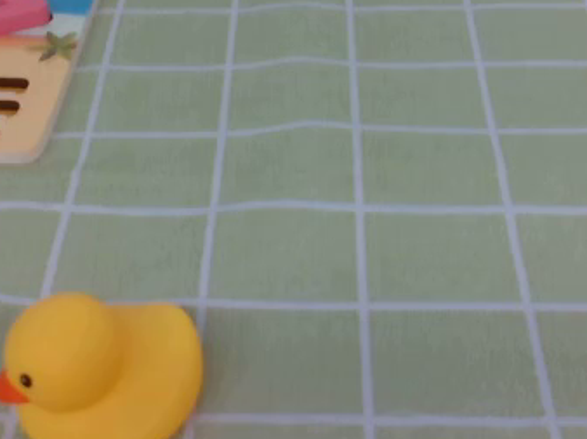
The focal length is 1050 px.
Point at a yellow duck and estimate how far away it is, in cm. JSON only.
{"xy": [99, 377], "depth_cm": 27.1}
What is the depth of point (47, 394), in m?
0.270
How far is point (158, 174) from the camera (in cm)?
36.6
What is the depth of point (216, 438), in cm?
29.1
